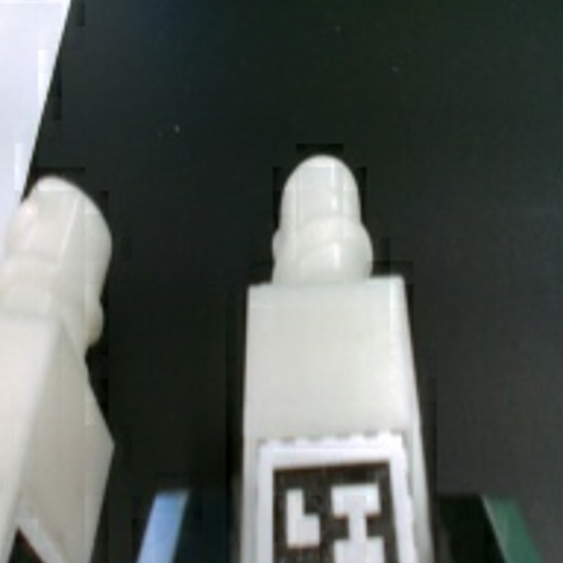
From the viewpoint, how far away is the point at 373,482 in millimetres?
71

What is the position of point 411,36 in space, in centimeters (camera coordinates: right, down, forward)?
(4.6, -4.9, 16.2)

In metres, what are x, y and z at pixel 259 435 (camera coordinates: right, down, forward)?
(-0.003, 0.012, 0.066)

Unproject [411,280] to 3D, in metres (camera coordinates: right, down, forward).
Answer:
(0.036, 0.000, 0.125)

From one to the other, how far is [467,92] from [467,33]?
19 mm

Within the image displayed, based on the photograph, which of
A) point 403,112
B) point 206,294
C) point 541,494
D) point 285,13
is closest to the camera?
point 541,494

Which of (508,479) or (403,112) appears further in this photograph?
(403,112)

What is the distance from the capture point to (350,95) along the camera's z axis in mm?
152

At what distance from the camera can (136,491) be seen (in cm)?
10.6

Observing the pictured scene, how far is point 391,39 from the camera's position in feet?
0.531

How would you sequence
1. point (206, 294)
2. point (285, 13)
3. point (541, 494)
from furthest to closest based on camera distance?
point (285, 13), point (206, 294), point (541, 494)

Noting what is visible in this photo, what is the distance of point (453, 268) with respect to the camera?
0.126 meters

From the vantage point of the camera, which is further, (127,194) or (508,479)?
(127,194)

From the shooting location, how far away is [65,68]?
0.162 metres

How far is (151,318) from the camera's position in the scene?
0.408 feet

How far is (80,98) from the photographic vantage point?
0.514ft

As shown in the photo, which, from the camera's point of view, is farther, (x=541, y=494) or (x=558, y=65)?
(x=558, y=65)

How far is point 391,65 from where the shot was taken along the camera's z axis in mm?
157

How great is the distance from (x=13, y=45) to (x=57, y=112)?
0.097 ft

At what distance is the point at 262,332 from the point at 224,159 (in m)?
0.076

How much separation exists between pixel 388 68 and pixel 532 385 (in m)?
0.075

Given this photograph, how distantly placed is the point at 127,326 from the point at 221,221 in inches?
1.20

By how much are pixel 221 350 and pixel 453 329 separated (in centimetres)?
6.0
